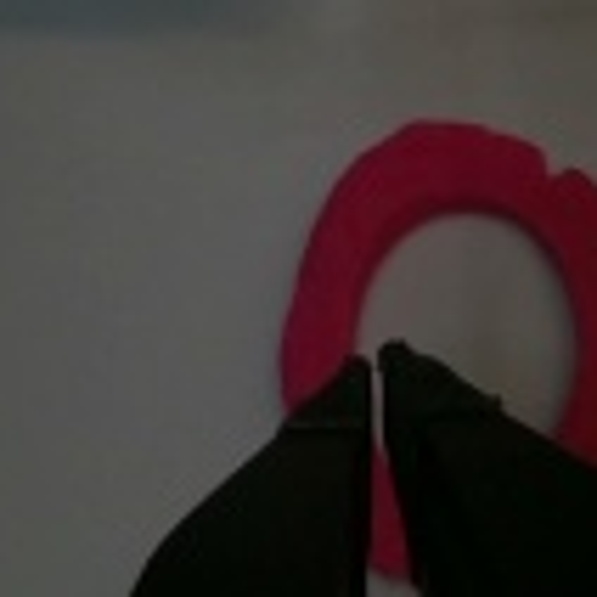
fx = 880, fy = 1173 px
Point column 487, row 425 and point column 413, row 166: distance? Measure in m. 0.161 meters
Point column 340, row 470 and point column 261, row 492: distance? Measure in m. 0.010 meters
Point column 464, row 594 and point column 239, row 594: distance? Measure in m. 0.026 meters
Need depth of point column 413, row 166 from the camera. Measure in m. 0.263 meters
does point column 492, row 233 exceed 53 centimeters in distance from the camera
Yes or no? No
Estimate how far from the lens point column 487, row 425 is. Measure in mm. 109 millimeters
